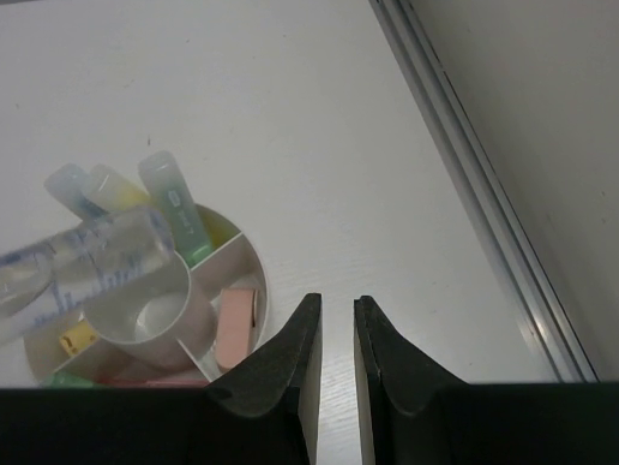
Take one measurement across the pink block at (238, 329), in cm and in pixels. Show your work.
True size ≈ 2.4 cm
Opposite edges: (216, 328), (252, 331)
Apparent size = √((252 − 216)² + (331 − 328)²) = 36 px
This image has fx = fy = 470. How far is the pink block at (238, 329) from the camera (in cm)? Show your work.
Depth = focal length × true size / apparent size = 470 × 2.4 / 36 = 31.3 cm
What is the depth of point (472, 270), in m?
0.419
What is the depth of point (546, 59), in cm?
39.5
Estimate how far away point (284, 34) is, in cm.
51.9
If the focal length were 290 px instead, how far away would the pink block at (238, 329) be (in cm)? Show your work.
Depth = focal length × true size / apparent size = 290 × 2.4 / 36 = 19.3 cm
